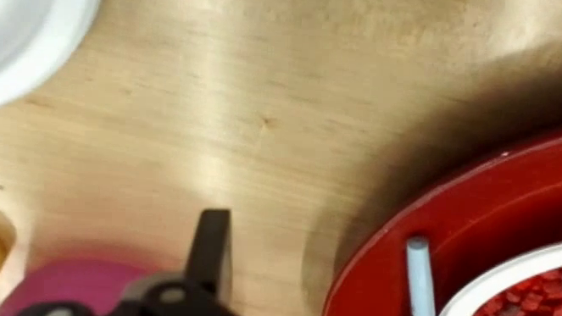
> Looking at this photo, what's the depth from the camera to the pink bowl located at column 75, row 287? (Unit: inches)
Approximately 10.8 in
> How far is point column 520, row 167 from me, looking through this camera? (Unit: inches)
Approximately 8.1 in
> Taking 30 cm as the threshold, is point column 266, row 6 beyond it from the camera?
Nope
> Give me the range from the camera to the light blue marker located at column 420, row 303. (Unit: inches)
Approximately 9.8 in
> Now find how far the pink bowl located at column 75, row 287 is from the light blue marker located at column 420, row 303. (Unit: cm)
Approximately 14.9 cm
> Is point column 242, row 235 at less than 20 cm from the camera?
Nope
